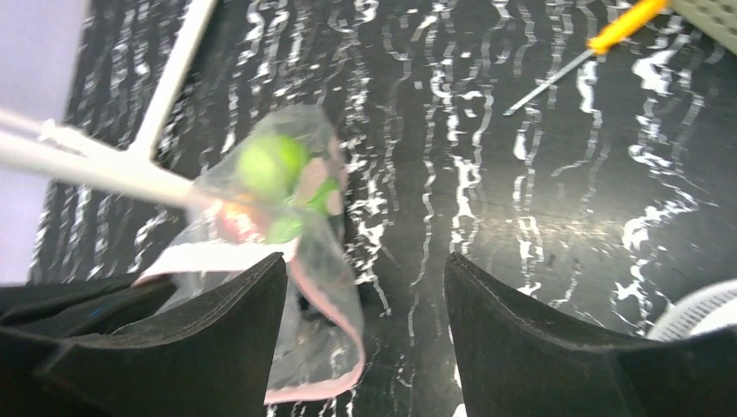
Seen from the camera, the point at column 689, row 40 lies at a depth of 13.2in.
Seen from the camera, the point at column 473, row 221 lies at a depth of 14.9in.
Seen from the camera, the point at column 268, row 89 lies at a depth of 19.7in.
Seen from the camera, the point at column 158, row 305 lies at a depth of 8.4in.
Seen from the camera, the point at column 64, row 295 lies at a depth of 7.1in.
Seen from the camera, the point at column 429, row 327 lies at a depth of 14.9in.
